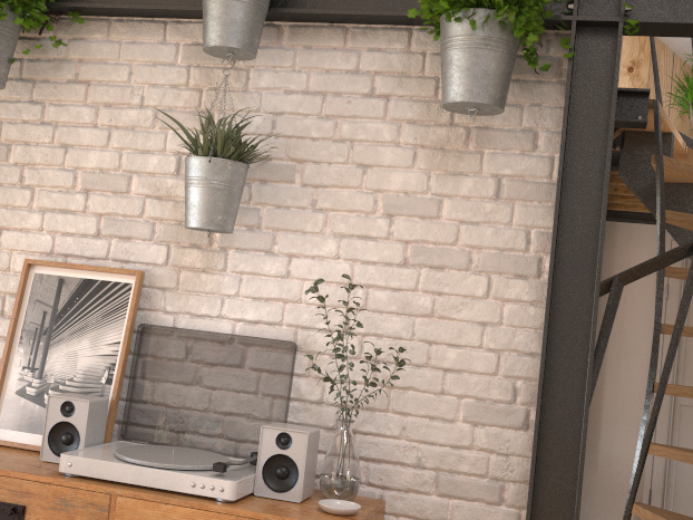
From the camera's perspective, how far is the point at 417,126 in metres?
2.91

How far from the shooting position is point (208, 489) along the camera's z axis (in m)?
2.55

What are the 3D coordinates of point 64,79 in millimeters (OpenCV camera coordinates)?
(-926, -590, 3213)

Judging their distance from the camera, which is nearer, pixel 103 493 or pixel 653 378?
pixel 103 493

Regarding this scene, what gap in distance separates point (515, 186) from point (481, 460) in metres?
0.78

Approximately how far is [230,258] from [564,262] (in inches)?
39.5

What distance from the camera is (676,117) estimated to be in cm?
727

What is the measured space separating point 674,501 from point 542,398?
16.2ft

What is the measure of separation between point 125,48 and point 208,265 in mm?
766

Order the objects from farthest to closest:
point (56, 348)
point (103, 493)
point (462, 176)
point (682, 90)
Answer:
point (682, 90), point (56, 348), point (462, 176), point (103, 493)

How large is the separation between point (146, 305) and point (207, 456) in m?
0.55

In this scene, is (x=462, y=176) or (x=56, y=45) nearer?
(x=462, y=176)

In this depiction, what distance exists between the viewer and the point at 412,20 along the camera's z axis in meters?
2.89

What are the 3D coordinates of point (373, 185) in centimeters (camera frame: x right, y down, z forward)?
(8, -22, 293)

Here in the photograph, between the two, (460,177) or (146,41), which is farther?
(146,41)

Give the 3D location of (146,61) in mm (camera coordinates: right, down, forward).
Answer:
(-642, -635, 3146)

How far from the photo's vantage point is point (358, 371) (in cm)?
290

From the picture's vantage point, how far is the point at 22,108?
10.6 ft

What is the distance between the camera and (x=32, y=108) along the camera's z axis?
323 centimetres

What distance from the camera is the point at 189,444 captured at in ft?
9.75

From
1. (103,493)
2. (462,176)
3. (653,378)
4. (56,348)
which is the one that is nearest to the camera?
(103,493)

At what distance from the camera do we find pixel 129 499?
256 centimetres

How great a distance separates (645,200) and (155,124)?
2387 millimetres
